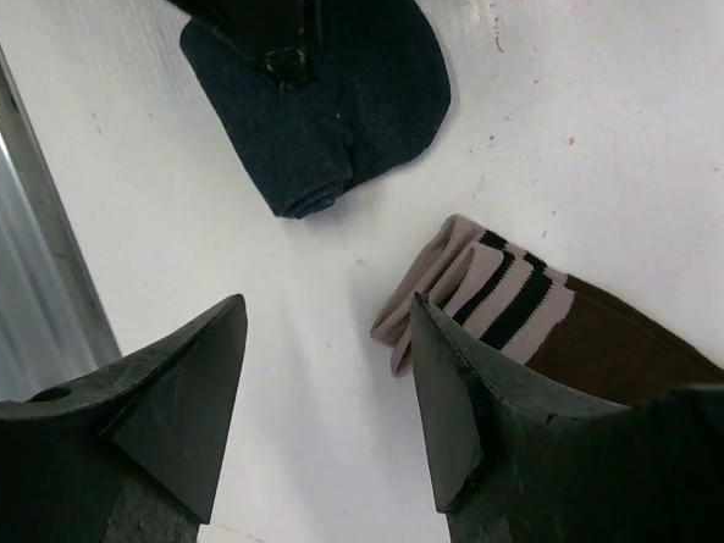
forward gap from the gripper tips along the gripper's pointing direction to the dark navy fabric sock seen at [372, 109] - 8.8 cm.
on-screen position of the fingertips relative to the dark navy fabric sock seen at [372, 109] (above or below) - Below.
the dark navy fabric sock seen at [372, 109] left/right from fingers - Right 1.7 cm.
